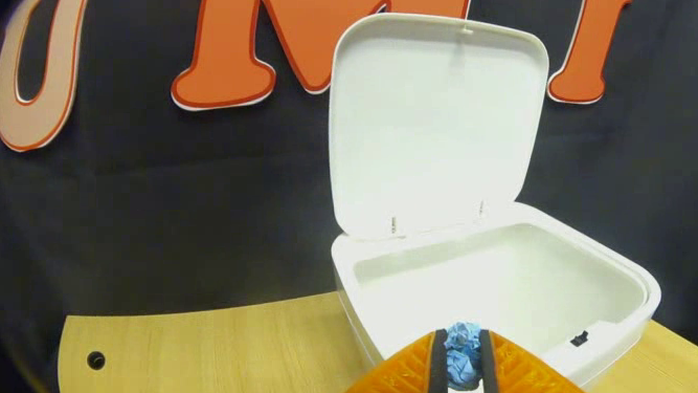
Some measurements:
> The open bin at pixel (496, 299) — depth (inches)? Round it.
14 inches
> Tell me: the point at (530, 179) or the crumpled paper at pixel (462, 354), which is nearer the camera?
The crumpled paper at pixel (462, 354)
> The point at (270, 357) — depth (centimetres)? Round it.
50 centimetres
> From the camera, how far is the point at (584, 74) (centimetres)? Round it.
44 centimetres
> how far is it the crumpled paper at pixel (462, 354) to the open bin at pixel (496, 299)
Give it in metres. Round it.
0.28 metres
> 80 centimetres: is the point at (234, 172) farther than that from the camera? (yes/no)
No
